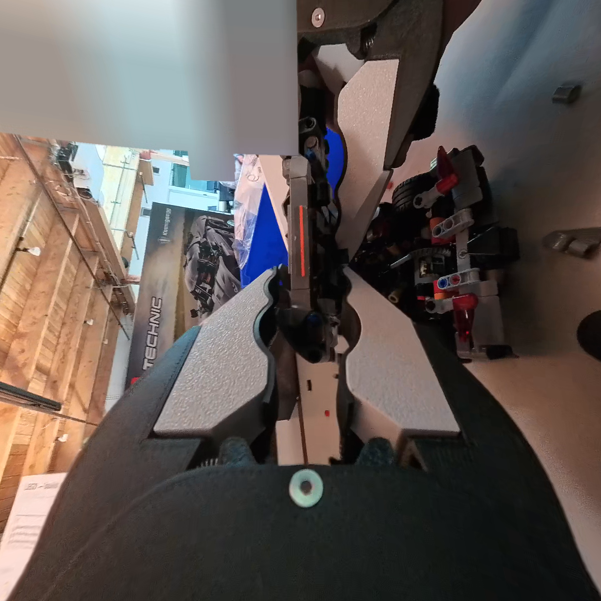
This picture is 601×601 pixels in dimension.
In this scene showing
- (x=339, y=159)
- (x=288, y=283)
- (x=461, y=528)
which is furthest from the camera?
(x=339, y=159)

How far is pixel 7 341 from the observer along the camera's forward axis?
3.677 meters

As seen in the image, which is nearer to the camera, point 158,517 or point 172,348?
point 158,517

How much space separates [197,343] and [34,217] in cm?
556.1

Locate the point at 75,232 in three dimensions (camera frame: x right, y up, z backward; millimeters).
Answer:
(-4056, 1233, -5090)

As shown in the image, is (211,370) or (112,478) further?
(211,370)

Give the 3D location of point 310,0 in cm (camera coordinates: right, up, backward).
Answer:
(0.4, 12.1, -10.9)

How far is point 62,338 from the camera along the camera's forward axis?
5019 millimetres

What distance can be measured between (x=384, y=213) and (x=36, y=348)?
5.183 metres

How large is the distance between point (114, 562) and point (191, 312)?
18.03 inches

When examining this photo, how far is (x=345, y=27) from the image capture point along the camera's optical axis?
108 millimetres

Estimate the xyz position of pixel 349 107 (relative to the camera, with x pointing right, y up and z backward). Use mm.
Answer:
(22, 88, -122)

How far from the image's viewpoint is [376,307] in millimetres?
101

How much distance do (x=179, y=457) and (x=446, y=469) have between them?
55 mm

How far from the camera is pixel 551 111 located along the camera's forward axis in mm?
140

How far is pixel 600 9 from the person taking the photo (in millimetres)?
123

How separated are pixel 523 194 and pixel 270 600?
0.201 metres

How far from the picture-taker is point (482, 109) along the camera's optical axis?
0.177 m

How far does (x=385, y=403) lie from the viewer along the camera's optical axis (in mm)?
67

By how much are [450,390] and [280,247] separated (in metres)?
0.367

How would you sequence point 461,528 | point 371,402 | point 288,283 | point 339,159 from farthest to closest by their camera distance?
point 339,159 > point 288,283 > point 371,402 > point 461,528

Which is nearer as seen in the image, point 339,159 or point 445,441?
point 445,441

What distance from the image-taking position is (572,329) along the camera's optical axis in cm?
12.8
